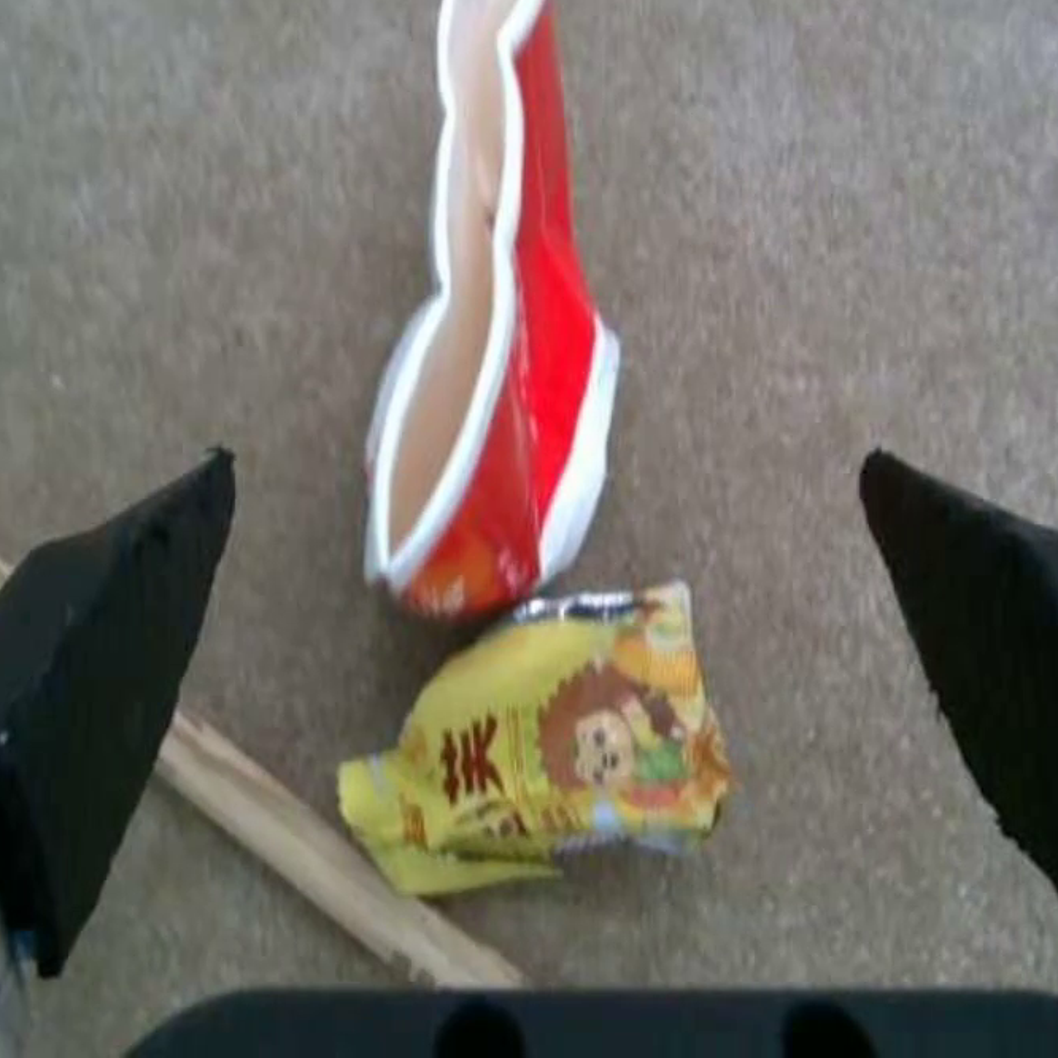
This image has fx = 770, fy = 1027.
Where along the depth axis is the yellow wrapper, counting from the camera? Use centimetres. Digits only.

21.7

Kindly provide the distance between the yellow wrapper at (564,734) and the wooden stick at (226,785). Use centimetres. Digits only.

9.6

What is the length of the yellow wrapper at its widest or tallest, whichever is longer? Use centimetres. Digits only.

10.5

